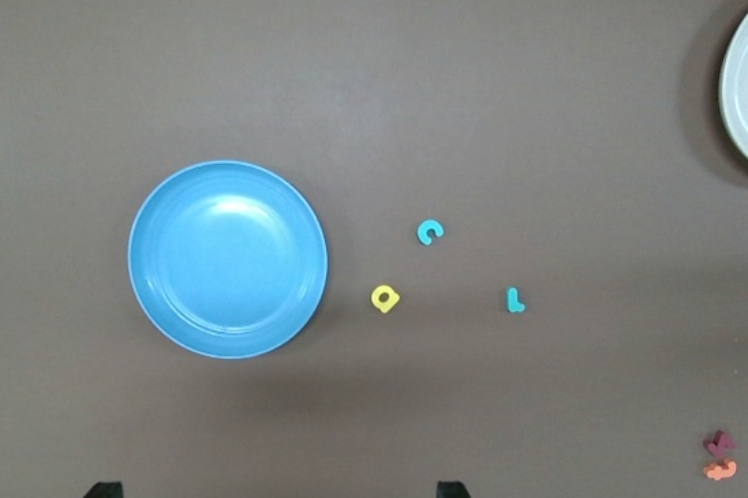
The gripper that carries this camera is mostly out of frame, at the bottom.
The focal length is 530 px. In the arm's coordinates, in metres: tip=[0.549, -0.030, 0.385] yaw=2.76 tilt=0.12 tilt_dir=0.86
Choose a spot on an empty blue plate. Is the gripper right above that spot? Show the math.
Empty blue plate: pixel (227, 259)
Spot straight below the gripper: (319, 279)
Gap right in the picture ≈ -0.094 m
Gap up in the picture ≈ 0.018 m
Picture right, in the arm's axes = (cos(yaw), sin(yaw)) = (cos(2.76), sin(2.76)) = (-0.928, 0.372)
Picture up, in the arm's axes = (-sin(yaw), cos(yaw)) = (-0.372, -0.928)
Move = gap right × picture right + gap up × picture up = -0.094 × (-0.928, 0.372) + 0.018 × (-0.372, -0.928) = (0.081, -0.052) m
Target = tip + move = (0.549, -0.030) + (0.081, -0.052) = (0.630, -0.082) m
Length of the move = √(0.081² + (-0.052)²) = 0.096 m
Lined up (within 0.02 m)? 0.096 ≥ 0.02, so no
